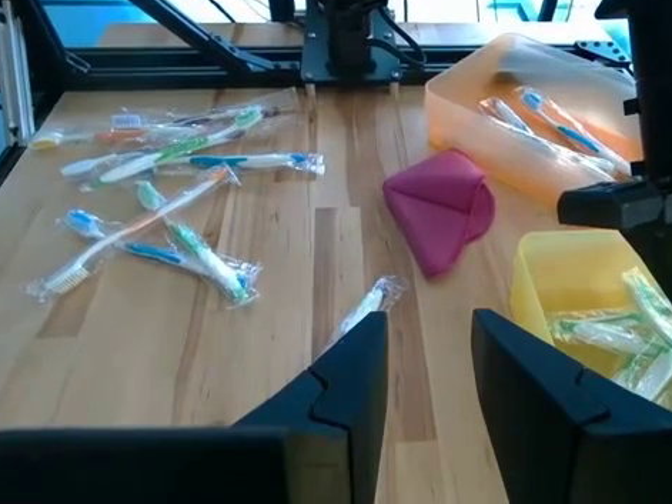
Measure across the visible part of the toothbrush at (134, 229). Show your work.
Real size: about 18.8 cm
Endpoints: (42, 295), (218, 170)
Size in pixels = sqrt((218 - 42)^2 + (295 - 170)^2) = 216 px
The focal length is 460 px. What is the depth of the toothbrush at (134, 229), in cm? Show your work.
Depth = focal length * real size / size in pixels = 460 * 18.8 / 216 = 40.0 cm
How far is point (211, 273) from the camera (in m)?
0.391
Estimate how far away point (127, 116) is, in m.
0.529
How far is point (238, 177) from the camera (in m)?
0.480
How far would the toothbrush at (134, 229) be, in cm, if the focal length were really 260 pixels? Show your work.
Depth = focal length * real size / size in pixels = 260 * 18.8 / 216 = 22.6 cm
